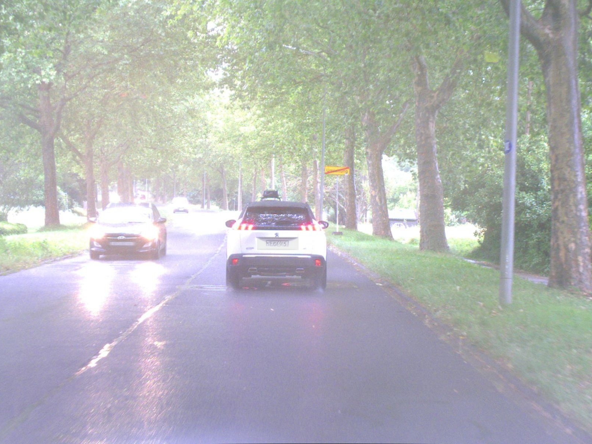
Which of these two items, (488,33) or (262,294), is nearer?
(262,294)

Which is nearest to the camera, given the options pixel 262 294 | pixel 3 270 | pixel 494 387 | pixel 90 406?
pixel 90 406

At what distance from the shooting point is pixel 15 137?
60625 mm

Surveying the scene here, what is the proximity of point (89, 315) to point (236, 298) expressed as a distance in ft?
15.2

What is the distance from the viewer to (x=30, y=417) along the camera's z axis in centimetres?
892

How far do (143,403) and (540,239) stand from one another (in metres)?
39.5

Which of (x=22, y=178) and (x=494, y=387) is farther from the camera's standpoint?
(x=22, y=178)

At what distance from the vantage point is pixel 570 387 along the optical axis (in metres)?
9.86

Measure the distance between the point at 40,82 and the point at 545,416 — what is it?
143 ft

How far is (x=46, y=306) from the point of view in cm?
1814

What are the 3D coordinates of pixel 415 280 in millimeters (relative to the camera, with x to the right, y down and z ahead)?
(2172, 1053, 23023)

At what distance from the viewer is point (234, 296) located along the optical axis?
2054cm

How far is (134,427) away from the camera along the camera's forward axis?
8.64 metres

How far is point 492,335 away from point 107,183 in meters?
59.9

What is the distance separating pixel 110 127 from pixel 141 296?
52.9 m

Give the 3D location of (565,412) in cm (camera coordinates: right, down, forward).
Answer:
(195, 137, 914)

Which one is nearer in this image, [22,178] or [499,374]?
[499,374]

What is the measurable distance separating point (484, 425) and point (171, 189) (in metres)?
13.0

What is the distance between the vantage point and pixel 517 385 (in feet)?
35.7

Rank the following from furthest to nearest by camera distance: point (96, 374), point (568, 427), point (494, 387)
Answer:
point (96, 374) > point (494, 387) > point (568, 427)

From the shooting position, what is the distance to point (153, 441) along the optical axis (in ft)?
26.6

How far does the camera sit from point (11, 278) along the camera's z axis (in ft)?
78.9

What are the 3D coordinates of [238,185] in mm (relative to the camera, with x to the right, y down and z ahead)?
(-967, -607, 21168)
